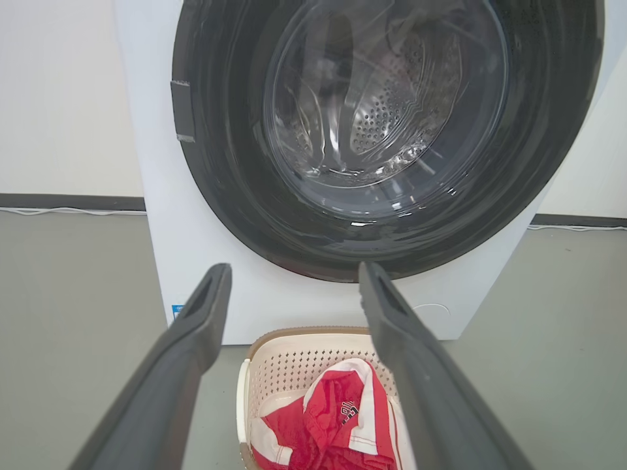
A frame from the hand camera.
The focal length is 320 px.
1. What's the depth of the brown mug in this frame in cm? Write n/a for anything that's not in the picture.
n/a
